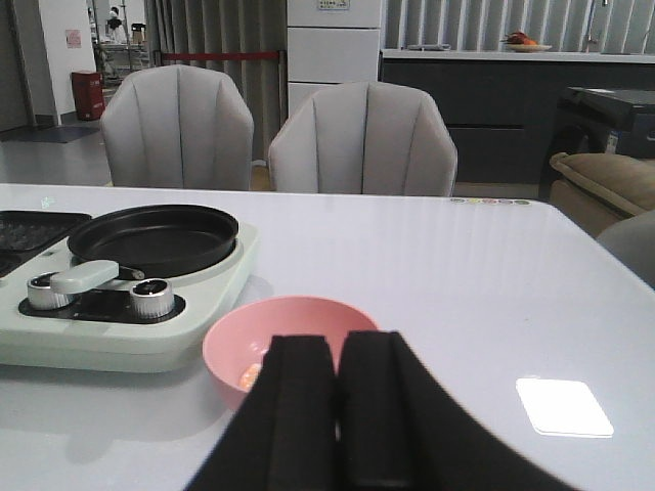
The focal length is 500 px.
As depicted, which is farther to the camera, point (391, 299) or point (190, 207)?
point (190, 207)

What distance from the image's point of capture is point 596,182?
1.434 metres

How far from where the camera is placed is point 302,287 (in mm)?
575

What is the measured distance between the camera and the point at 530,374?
1.432ft

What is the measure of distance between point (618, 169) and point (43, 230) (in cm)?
141.2

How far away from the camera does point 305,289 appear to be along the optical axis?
22.43 inches

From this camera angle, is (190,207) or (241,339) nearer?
(241,339)

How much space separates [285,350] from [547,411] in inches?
14.16

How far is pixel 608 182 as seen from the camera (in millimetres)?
1391

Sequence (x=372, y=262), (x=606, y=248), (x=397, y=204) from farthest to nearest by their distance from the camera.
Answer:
(x=397, y=204) → (x=606, y=248) → (x=372, y=262)

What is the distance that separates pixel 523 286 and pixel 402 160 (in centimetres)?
77.1

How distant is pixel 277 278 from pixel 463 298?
0.213 meters

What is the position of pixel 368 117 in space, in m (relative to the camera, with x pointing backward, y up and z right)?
(-1.355, 0.313, 0.119)

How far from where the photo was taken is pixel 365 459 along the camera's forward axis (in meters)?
0.076

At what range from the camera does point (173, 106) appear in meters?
1.762

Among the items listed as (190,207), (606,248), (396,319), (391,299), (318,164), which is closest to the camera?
(396,319)

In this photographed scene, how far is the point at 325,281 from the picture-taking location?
1.935 feet

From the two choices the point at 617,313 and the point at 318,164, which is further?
the point at 318,164

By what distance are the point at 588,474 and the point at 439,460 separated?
0.339 meters

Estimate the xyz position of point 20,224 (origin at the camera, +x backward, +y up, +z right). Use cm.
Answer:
(-59.7, 1.1, -35.7)

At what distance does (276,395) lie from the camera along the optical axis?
0.287ft

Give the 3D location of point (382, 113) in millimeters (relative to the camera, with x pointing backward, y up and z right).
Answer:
(-1337, 320, 152)

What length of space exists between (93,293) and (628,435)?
1.404ft
